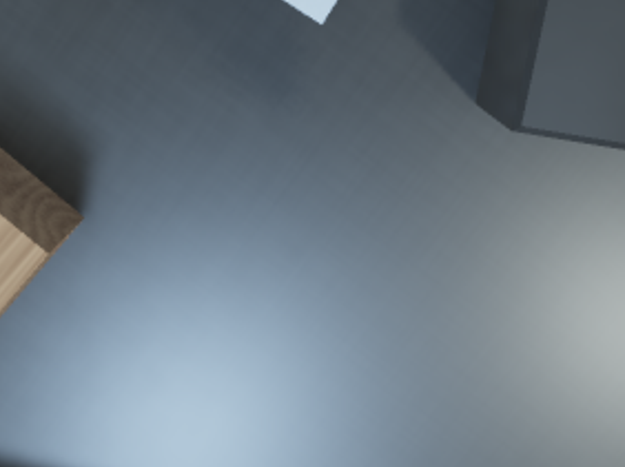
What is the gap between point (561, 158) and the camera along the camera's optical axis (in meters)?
0.232

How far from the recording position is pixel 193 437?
0.246m

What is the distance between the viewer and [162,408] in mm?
244

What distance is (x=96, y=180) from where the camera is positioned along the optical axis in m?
0.234

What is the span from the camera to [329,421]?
0.245m

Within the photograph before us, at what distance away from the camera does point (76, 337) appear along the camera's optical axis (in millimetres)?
241

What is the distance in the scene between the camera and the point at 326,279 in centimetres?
23.8

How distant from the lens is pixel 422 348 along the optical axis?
0.241 metres

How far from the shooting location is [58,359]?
24.2 cm

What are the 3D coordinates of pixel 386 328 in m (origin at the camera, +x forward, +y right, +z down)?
(0.240, 0.016, 0.020)

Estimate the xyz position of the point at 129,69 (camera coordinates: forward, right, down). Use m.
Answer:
(0.229, -0.037, -0.033)
